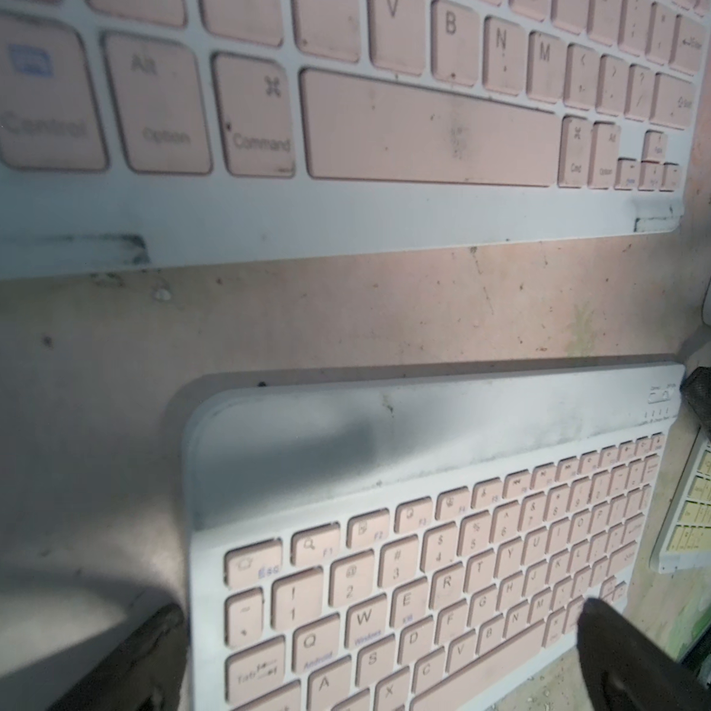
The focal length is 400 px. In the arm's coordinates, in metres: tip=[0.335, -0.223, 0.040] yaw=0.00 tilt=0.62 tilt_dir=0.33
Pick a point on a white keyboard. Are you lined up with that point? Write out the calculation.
White keyboard: at (65, 137)
Spot straight below the gripper: (338, 548)
Gap right in the picture ≈ -0.046 m
Gap up in the picture ≈ 0.092 m
Picture right, in the arm's axes = (cos(yaw), sin(yaw)) = (cos(0.00), sin(0.00)) = (1.000, 0.000)
Picture up, in the arm's axes = (-sin(yaw), cos(yaw)) = (0.000, 1.000)
Move = gap right × picture right + gap up × picture up = -0.046 × (1.000, 0.000) + 0.092 × (0.000, 1.000) = (-0.046, 0.092) m
New position = tip + move = (0.335, -0.223) + (-0.046, 0.092) = (0.289, -0.131) m
Distance to move = √((-0.046)² + 0.092²) = 0.103 m
Lined up (within 0.02 m)? 0.103 ≥ 0.02, so no
